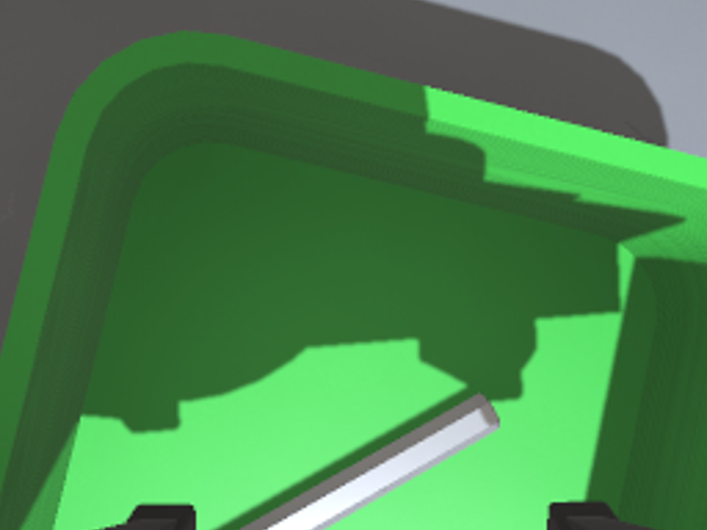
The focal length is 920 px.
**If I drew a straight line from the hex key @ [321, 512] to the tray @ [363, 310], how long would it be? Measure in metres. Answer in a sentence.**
My estimate is 0.038 meters.

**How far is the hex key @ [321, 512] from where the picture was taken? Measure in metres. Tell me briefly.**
Estimated at 0.160 meters.

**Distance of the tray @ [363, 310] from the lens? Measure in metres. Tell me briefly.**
Looks like 0.171 meters.

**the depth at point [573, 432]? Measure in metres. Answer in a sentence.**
That's 0.173 meters.

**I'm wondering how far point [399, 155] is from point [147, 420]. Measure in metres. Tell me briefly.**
Straight line: 0.066 meters.

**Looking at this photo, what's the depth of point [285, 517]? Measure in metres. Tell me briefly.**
Depth: 0.160 meters.

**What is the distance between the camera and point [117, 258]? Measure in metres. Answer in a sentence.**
Point [117, 258] sits about 0.165 meters away.

